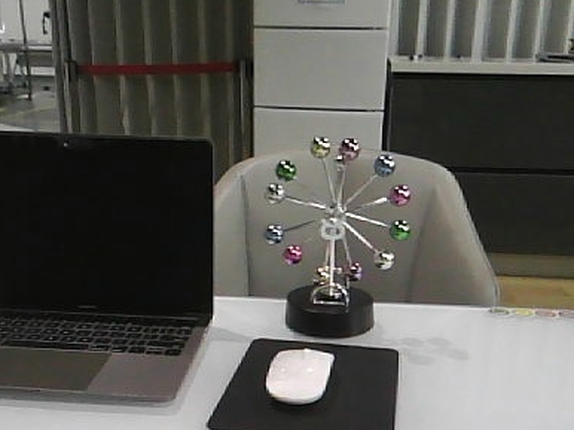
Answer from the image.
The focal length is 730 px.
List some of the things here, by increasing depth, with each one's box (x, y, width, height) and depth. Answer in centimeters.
white computer mouse: [266, 348, 69, 57]; 68.9 cm
colorful ball sculpture: [265, 137, 147, 171]; 81.6 cm
beige chair: [214, 149, 284, 158]; 102.1 cm

